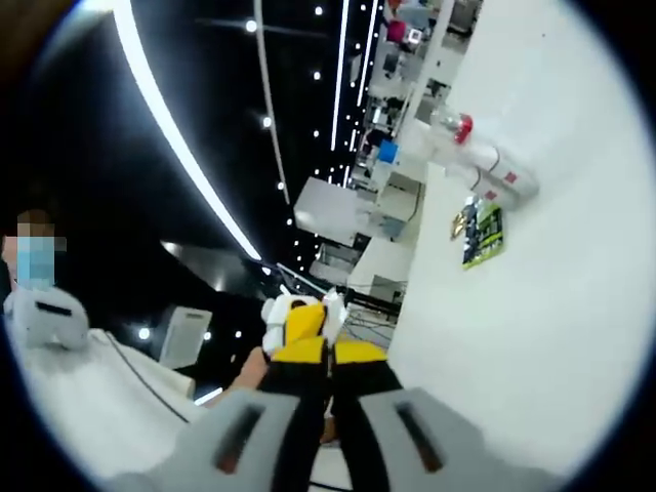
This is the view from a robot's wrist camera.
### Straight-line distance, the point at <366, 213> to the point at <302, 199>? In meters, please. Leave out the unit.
1.495

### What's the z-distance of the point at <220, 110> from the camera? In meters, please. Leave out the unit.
2.049

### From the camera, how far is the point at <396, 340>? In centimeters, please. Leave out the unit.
52.3

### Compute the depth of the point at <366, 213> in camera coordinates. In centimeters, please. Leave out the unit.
453.6

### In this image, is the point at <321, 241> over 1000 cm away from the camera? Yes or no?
no

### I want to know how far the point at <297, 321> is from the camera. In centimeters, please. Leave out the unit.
15.2

